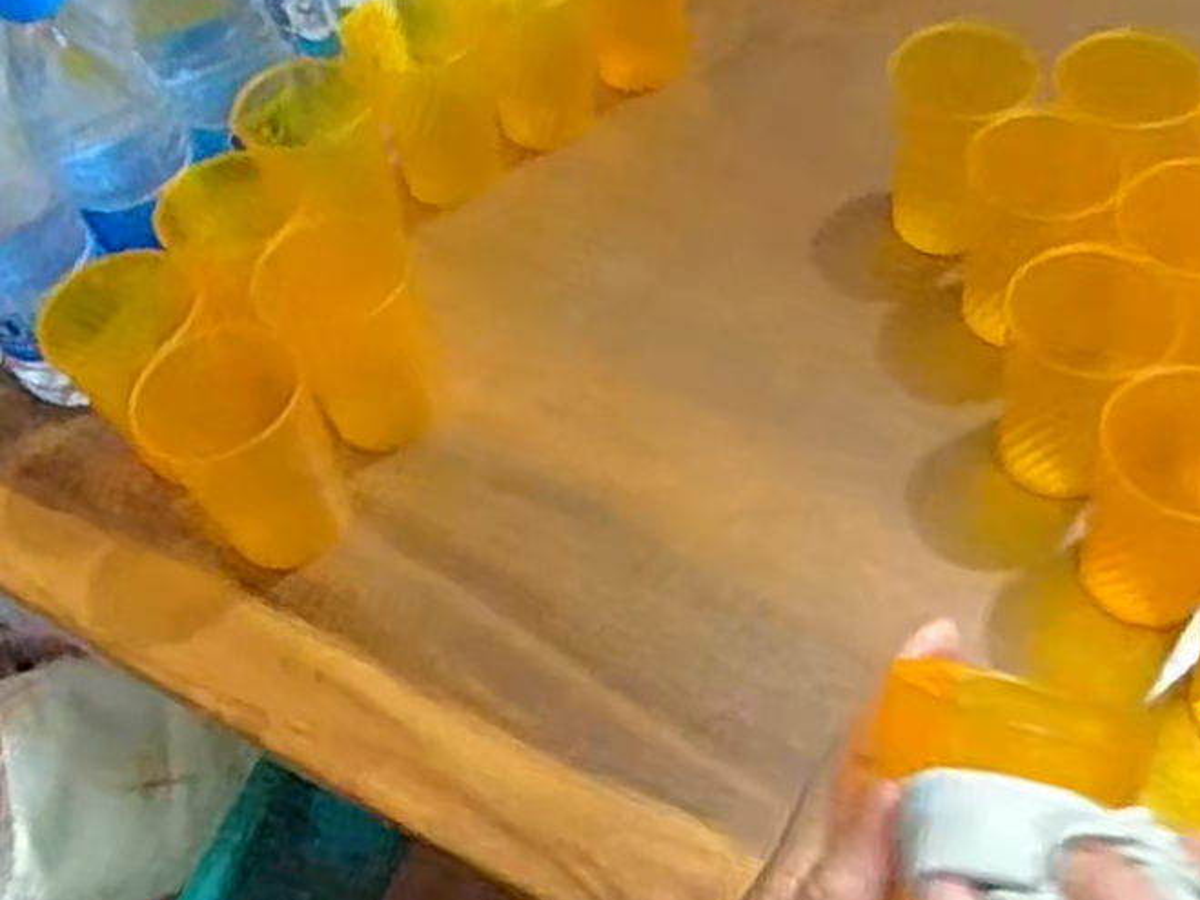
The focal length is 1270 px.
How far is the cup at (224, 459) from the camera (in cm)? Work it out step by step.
Endpoints: (164, 344), (337, 540)
Physical size ~ 10.6 cm
Size in pixels = sqrt((337 - 164)**2 + (540 - 344)**2) = 261 px
Distance from the camera = focal length * physical size / size in pixels = 1270 * 10.6 / 261 = 51.6 cm
